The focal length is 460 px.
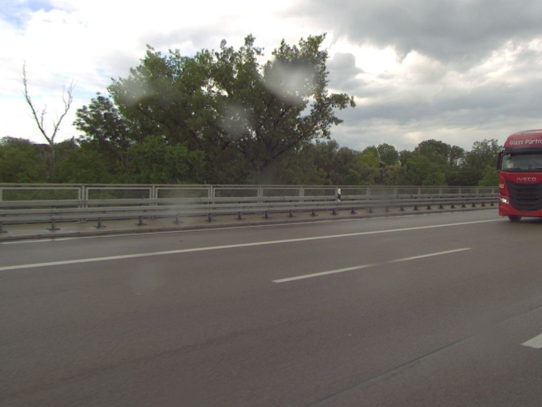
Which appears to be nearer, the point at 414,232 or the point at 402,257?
the point at 402,257

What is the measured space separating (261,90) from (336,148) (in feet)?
105

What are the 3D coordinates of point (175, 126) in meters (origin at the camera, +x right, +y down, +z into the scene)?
(-7.80, -6.04, 38.00)

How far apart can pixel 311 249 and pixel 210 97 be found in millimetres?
29086

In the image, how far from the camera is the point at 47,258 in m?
9.31

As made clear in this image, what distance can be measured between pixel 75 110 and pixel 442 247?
4478 cm

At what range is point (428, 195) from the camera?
85.5 feet

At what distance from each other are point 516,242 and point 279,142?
23.1 metres

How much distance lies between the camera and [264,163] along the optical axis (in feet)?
118

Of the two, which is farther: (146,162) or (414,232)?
(146,162)

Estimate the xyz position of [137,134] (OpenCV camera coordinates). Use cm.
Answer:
(-1176, -587, 4113)

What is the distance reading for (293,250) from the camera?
10460 millimetres

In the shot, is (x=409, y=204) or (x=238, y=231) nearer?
(x=238, y=231)

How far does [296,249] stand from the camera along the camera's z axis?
10.9 m

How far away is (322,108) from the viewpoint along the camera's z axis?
35.6m

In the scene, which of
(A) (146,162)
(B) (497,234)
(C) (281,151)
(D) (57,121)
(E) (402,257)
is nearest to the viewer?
(E) (402,257)

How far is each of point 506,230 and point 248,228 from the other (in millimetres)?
8478

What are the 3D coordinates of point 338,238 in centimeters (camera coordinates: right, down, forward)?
(186, 92, 1278)

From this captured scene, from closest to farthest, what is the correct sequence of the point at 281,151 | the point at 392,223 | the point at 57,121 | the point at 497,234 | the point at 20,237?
the point at 20,237 < the point at 497,234 < the point at 392,223 < the point at 281,151 < the point at 57,121

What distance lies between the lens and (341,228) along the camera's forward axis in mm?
15770

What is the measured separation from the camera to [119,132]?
45609mm

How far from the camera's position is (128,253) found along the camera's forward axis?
395 inches

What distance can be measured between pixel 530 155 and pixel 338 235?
38.9ft
